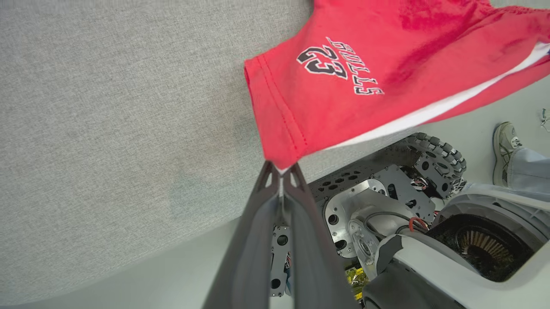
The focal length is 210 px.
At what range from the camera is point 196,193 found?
0.754 feet

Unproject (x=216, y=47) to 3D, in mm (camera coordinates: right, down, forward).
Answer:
(-57, -100, 207)

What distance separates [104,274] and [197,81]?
0.234 m

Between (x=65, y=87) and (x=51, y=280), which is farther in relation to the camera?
(x=51, y=280)

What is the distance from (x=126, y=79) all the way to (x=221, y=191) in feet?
0.477

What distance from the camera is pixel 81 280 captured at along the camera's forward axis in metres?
0.215

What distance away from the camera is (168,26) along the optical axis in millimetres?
194

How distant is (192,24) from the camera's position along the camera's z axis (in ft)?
0.651

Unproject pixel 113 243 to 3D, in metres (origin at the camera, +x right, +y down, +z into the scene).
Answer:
(-0.171, 0.102, 0.216)

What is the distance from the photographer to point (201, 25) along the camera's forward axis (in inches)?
7.89

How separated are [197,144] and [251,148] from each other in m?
0.057

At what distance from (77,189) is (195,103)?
0.142 m

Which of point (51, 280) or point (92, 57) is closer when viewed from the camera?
point (92, 57)

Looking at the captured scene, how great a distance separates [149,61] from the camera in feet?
0.638

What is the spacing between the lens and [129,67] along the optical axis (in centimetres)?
19.2

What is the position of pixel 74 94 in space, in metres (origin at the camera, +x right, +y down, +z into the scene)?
(-0.183, -0.049, 0.184)

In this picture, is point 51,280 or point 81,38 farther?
point 51,280

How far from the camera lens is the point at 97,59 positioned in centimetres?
18.5

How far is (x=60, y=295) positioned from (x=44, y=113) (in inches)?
7.94

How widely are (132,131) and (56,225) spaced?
0.122 meters

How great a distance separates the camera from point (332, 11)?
21.4 cm
